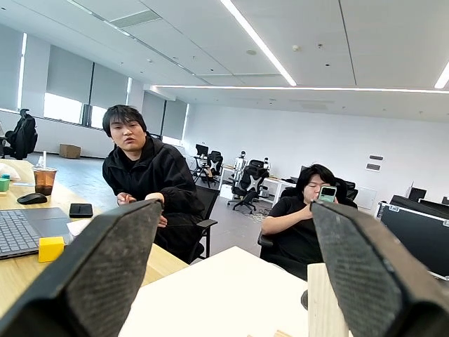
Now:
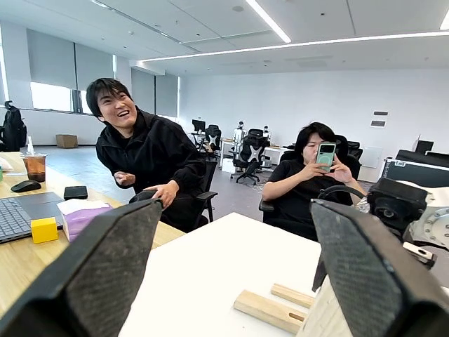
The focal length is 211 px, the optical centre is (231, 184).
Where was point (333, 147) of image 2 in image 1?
[334, 190]
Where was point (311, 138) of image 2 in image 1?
[313, 179]
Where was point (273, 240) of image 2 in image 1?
[274, 280]
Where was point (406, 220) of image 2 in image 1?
hidden
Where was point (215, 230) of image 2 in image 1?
[213, 265]
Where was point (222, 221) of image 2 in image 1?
[222, 255]
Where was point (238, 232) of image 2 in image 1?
[240, 269]
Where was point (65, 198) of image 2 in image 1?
[70, 215]
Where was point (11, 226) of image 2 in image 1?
[17, 241]
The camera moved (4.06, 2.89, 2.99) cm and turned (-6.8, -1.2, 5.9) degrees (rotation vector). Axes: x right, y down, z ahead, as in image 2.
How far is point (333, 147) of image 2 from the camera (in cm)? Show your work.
Match in image 1: (334, 190)
Lens distortion: small
Without the rotation = (334, 190) rotated by (6.8, 1.2, -5.9) degrees = (339, 154)
Shift in y = 154 - 147 = 7 px, too small to triangulate
Depth ≈ 96.1 cm
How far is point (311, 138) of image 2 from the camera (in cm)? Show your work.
Match in image 1: (313, 179)
Lens distortion: small
Without the rotation = (313, 179) rotated by (6.8, 1.2, -5.9) degrees = (317, 145)
Shift in y = 145 - 138 = 7 px, too small to triangulate
Depth ≈ 120.5 cm
